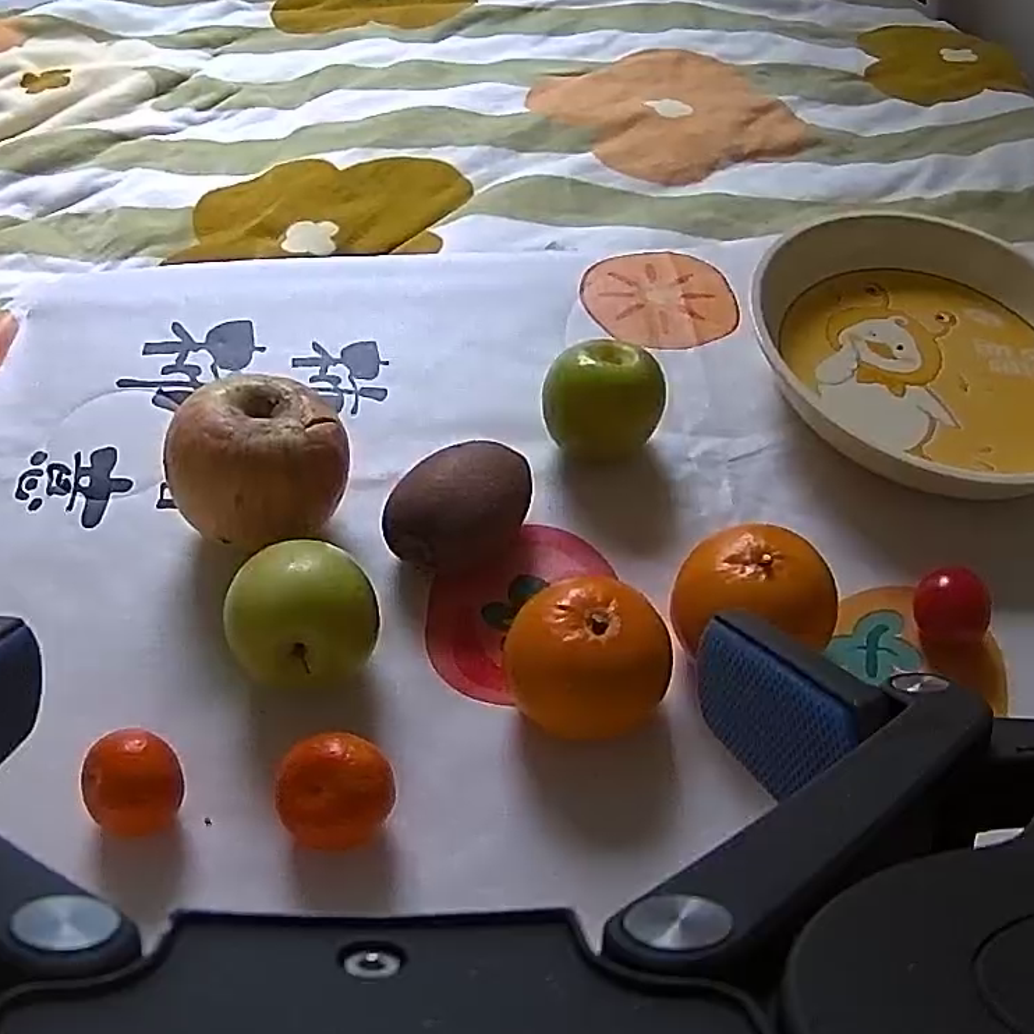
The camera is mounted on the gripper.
Operator: Tell me if the kiwi at pixel (461, 502) would slide into a 100 mm opening without touching the sides.
Robot: Yes
Operator: The green apple at pixel (300, 602) width?
Robot: The estimated width of the green apple at pixel (300, 602) is 54 mm.
Operator: how far away is the kiwi at pixel (461, 502) from the green apple at pixel (300, 602)
Robot: The distance from the green apple at pixel (300, 602) to the kiwi at pixel (461, 502) is 80 mm.
